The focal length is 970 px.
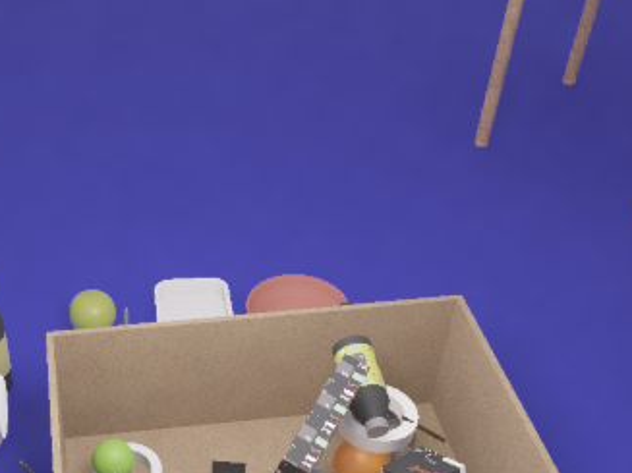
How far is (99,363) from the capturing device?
1.355 meters

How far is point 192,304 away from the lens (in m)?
1.711

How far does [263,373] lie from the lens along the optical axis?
1.447 metres

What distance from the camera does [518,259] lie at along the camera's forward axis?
6.243 ft

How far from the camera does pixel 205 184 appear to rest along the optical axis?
2018 mm

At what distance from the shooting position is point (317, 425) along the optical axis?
118.1cm

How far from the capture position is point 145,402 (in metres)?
1.426

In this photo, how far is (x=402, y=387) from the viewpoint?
5.047 feet
